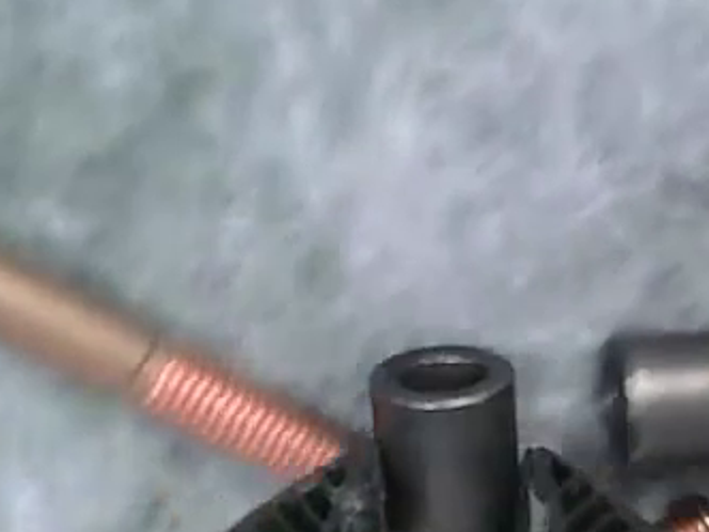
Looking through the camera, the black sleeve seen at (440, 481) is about 4.3 in away.
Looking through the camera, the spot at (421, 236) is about 5.0 in away.
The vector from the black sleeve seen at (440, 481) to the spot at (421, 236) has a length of 1.3 in.
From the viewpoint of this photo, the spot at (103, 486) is 5.3 in away.
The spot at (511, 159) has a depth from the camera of 4.9 in.
